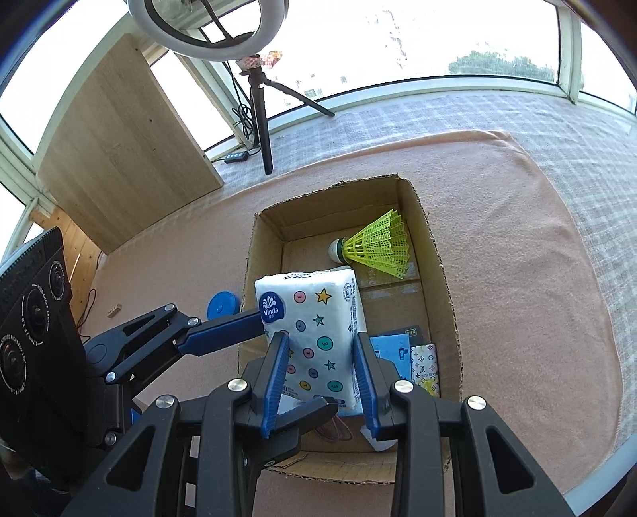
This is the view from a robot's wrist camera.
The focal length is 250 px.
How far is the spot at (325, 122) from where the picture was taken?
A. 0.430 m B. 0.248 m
A
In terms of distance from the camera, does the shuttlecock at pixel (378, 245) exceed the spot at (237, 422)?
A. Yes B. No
A
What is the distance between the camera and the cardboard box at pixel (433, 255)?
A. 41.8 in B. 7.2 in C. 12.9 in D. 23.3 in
B
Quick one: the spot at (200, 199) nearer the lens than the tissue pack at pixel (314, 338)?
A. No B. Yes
A
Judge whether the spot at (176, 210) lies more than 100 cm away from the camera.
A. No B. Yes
A
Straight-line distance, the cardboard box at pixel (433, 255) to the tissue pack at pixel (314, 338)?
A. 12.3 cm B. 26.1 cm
A
